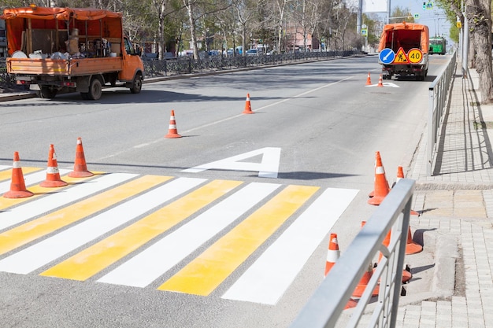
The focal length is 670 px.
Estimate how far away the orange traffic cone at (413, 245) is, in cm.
664.8
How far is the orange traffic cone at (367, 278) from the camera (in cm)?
484.8
